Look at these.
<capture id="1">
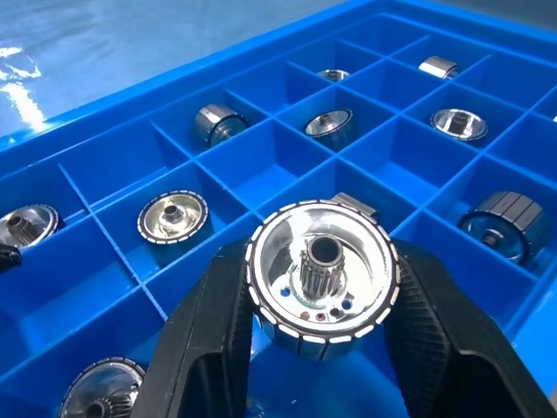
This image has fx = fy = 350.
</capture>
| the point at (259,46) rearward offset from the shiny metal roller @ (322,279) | 159 mm |
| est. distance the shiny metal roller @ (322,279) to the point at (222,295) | 22 mm |
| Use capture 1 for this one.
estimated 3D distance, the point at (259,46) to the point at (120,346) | 201 mm |
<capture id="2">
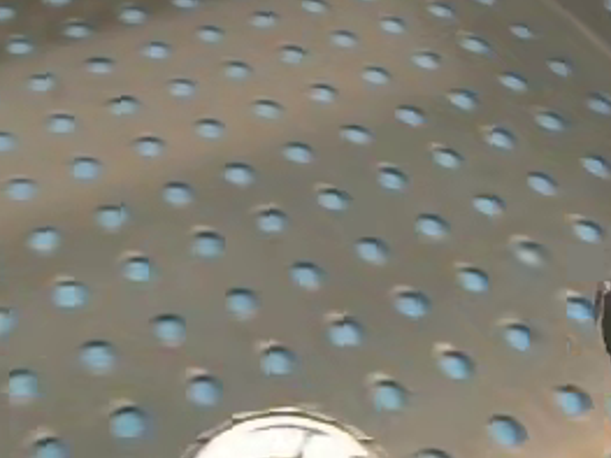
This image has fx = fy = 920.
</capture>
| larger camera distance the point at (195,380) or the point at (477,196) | the point at (477,196) |
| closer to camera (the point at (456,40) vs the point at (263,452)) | the point at (263,452) |
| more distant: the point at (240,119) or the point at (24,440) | the point at (240,119) |
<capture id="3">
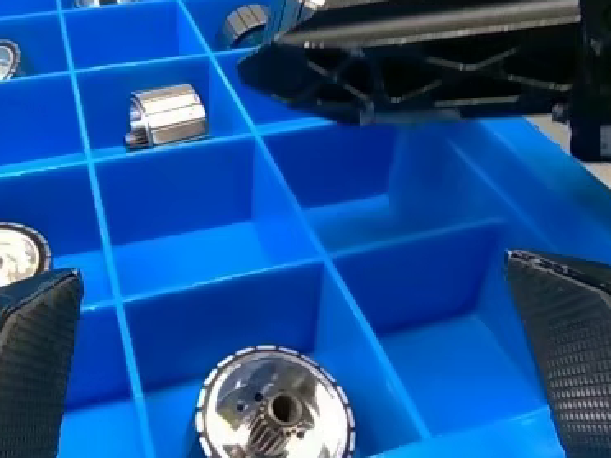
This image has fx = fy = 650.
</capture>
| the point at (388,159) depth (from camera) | 222 mm |
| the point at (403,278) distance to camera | 175 mm |
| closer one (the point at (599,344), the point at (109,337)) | the point at (599,344) |
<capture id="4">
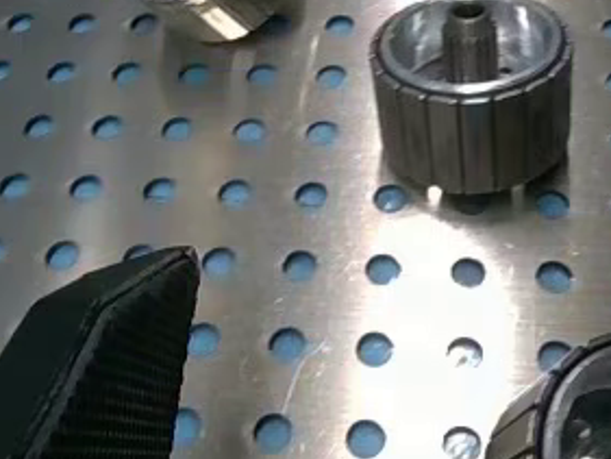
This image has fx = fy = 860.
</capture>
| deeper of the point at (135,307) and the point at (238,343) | the point at (238,343) |
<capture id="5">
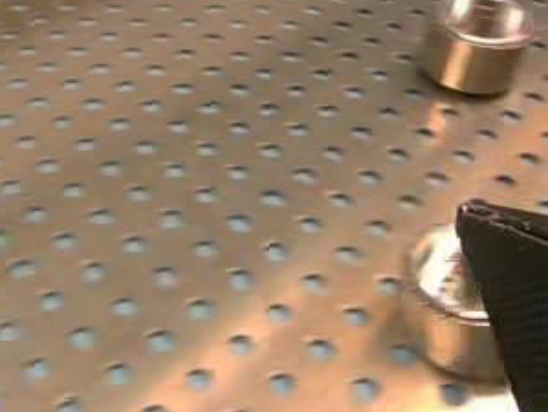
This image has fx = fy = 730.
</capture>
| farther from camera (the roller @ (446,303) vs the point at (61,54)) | the point at (61,54) |
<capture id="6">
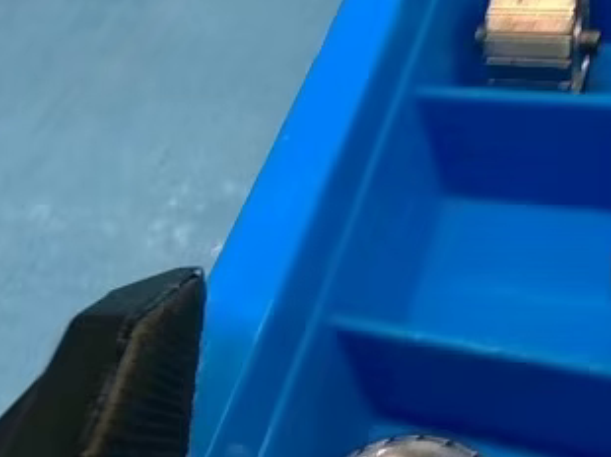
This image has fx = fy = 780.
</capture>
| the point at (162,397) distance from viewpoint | 86 mm |
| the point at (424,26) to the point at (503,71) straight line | 28 mm |
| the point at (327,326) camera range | 150 mm |
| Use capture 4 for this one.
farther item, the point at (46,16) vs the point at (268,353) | the point at (46,16) |
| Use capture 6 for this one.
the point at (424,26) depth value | 184 mm |
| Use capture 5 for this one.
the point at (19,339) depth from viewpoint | 191 mm |
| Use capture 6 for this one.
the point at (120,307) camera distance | 88 mm |
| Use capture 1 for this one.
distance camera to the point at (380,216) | 178 mm |
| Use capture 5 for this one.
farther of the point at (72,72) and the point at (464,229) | the point at (72,72) |
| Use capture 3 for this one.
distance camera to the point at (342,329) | 158 mm |
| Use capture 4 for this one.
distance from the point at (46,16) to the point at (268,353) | 105 mm |
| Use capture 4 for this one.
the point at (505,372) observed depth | 140 mm |
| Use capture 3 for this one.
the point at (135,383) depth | 135 mm |
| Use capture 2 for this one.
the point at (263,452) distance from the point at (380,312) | 53 mm |
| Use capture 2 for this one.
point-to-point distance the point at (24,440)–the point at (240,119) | 95 mm |
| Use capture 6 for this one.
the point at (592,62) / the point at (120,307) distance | 167 mm |
